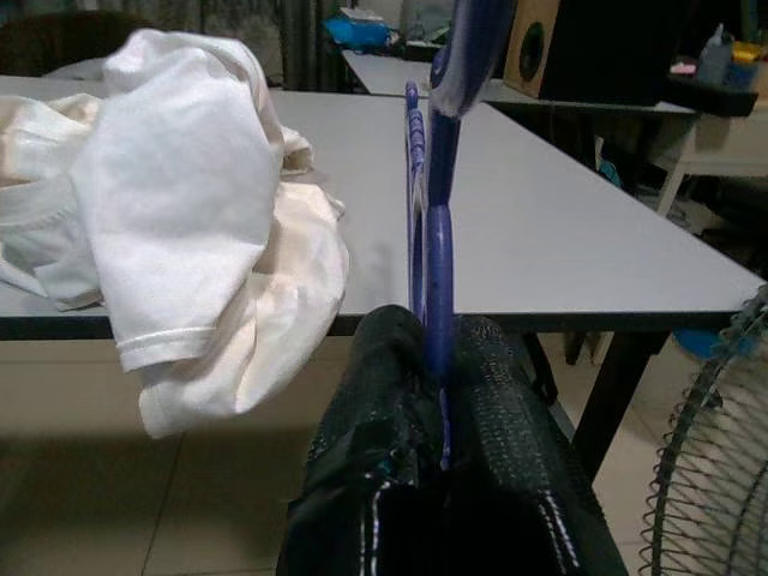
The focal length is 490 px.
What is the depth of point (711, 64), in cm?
104.2
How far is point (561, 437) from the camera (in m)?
0.063
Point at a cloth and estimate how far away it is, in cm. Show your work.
Pixel: (148, 207)
Edge pixels: (100, 100), (251, 407)
Span in the image = √((251 - 100)² + (407 - 100)²) = 342 px
Physical span ≈ 18.8 cm
Distance = focal length · physical span / span in the image = 490 · 18.8 / 342 = 26.9 cm
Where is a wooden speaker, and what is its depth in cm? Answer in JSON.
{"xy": [556, 65], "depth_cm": 94.2}
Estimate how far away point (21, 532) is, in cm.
86.2
